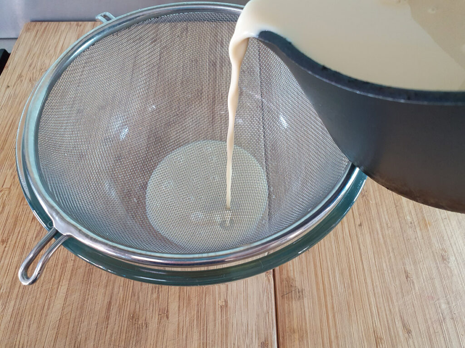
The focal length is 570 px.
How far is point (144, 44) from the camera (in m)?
0.424
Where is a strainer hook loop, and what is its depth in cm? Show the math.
Location: (42, 258)
Endpoints: (21, 282), (57, 231)
Size in the image = sqrt((57 - 21)**2 + (282 - 231)**2) = 62 px
True size ~ 3.4 cm
Depth = focal length * true size / size in the image = 570 * 3.4 / 62 = 31.3 cm
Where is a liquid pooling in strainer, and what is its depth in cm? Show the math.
Location: (204, 196)
Endpoints: (145, 200), (267, 191)
Size in the image = sqrt((267 - 145)**2 + (200 - 191)**2) = 122 px
True size ~ 9.1 cm
Depth = focal length * true size / size in the image = 570 * 9.1 / 122 = 42.5 cm
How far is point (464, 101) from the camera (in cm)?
22.3
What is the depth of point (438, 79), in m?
0.248
